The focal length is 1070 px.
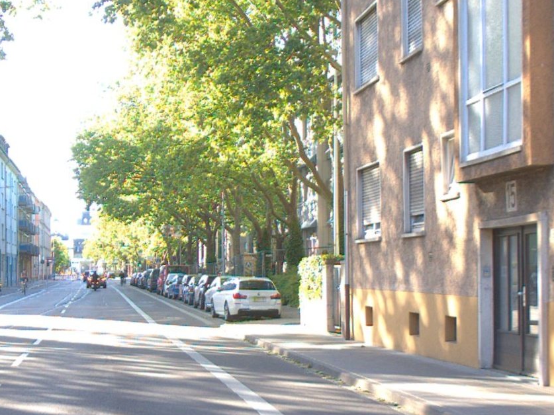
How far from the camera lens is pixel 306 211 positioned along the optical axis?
6788 cm

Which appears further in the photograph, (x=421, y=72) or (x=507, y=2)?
(x=421, y=72)

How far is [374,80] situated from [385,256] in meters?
3.36

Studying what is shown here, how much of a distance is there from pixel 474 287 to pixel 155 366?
5.02m

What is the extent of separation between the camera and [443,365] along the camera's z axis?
51.3 feet

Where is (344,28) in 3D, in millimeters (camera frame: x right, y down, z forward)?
(1421, -3669, 23532)

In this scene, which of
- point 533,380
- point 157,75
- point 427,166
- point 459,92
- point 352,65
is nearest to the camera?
point 533,380

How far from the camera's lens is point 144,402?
473 inches

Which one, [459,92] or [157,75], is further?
[157,75]

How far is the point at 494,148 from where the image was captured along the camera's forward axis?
577 inches

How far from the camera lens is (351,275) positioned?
23258mm

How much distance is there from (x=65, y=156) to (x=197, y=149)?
68.4 ft

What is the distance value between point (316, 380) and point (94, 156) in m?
58.2

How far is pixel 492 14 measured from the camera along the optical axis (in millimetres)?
15786

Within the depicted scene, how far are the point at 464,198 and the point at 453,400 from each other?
5.40 m

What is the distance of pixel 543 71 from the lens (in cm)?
1332

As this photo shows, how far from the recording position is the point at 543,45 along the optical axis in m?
13.4

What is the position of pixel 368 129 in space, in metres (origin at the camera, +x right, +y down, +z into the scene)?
(1.82, -1.49, 22.05)

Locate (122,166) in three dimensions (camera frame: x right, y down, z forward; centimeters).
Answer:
(-1031, -261, 7086)

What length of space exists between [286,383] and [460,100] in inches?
183

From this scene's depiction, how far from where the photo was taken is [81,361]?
17395mm

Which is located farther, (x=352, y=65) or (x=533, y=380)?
(x=352, y=65)

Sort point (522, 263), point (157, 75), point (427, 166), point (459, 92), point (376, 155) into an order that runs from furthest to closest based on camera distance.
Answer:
point (157, 75) > point (376, 155) > point (427, 166) > point (459, 92) > point (522, 263)
